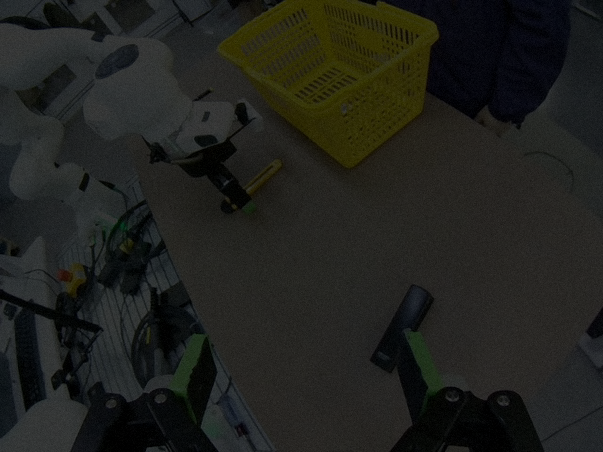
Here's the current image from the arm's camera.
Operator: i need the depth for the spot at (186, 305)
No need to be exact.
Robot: Estimated at 75 cm.
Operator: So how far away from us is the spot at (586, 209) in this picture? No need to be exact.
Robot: About 41 cm from the camera.
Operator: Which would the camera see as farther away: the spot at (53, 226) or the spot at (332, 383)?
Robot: That would be the spot at (53, 226).
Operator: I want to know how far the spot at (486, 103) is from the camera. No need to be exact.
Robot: Around 63 cm.
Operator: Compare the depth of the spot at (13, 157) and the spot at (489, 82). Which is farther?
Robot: The spot at (13, 157) is more distant.
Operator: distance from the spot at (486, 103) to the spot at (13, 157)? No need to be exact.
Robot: Somewhere around 448 cm.
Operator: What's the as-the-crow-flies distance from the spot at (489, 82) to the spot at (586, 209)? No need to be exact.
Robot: Around 33 cm.
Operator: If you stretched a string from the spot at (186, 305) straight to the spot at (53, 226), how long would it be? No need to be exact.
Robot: Just about 283 cm.
